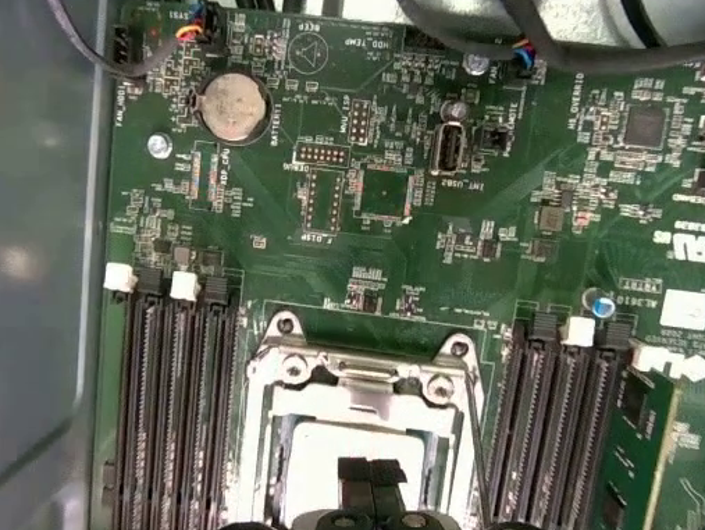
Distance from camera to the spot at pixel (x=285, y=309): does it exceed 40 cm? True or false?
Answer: false
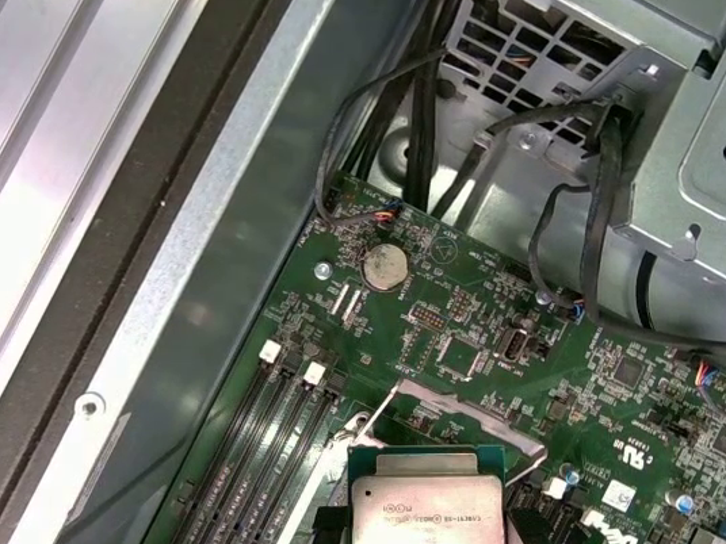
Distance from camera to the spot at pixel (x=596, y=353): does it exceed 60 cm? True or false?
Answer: false
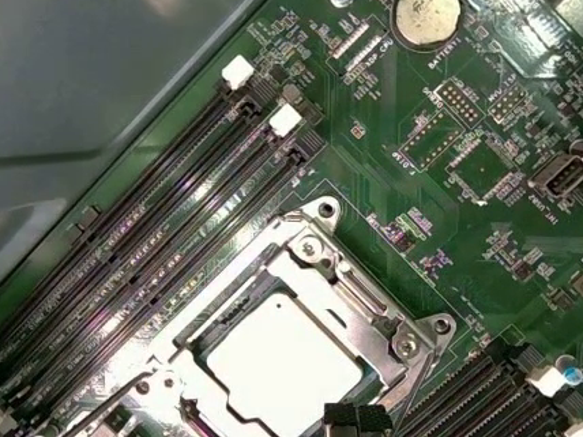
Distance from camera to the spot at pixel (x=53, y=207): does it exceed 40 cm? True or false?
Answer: false
